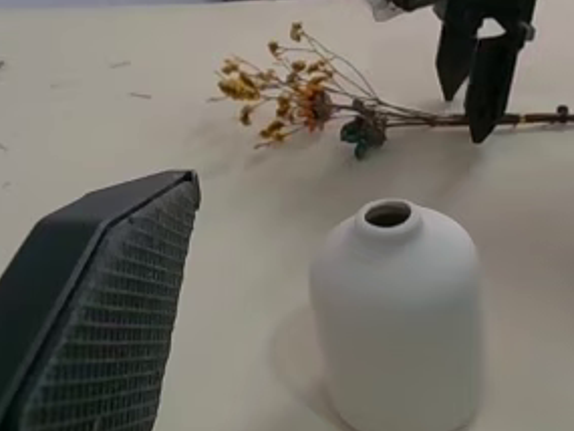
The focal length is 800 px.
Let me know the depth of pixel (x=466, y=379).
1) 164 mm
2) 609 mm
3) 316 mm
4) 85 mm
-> 3)
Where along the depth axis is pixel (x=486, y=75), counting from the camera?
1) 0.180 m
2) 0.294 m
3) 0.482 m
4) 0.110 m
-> 3)
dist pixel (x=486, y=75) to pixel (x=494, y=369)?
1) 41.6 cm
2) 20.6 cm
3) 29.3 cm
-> 2)
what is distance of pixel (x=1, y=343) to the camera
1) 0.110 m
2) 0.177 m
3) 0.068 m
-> 3)
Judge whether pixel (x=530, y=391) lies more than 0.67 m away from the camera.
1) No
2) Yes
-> 1)
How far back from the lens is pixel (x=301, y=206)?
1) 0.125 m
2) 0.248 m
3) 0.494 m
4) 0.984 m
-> 3)
